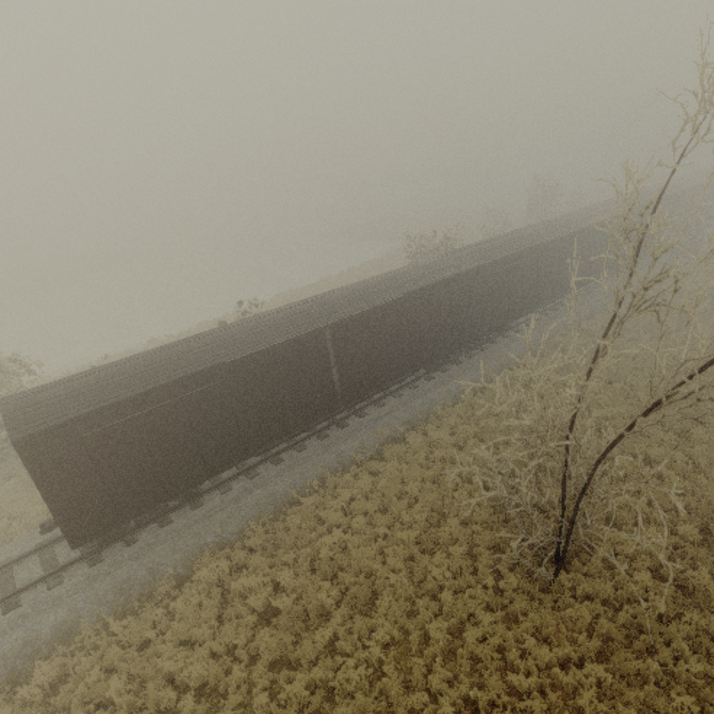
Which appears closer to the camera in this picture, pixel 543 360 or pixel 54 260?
pixel 543 360

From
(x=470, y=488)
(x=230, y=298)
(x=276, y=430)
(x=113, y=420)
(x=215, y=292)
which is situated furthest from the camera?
(x=215, y=292)

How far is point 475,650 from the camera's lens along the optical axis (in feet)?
33.4

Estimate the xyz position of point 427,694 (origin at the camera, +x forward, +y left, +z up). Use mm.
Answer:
(9598, -1526, -7214)

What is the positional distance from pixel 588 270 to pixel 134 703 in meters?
29.2

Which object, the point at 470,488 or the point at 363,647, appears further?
the point at 470,488

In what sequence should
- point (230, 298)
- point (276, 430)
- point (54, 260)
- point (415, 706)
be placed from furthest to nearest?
point (54, 260)
point (230, 298)
point (276, 430)
point (415, 706)

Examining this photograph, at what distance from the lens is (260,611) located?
12.5 metres

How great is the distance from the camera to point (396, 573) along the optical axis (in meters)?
12.8

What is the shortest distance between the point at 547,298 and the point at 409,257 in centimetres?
1067

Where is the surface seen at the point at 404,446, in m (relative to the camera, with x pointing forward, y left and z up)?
(17.68, -1.87, -3.45)

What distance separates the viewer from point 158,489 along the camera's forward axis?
14533 millimetres

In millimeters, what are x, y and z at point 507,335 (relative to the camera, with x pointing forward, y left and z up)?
(25267, -8433, 1155)

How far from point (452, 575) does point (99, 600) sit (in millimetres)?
9759

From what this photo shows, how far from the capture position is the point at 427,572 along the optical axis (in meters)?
12.4

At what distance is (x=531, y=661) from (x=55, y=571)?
13321mm

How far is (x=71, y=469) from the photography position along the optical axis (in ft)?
42.5

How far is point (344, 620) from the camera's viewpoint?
11.9m

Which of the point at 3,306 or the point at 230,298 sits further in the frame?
the point at 3,306

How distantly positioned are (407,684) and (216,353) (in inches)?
416

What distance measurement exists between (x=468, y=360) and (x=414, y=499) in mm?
9951
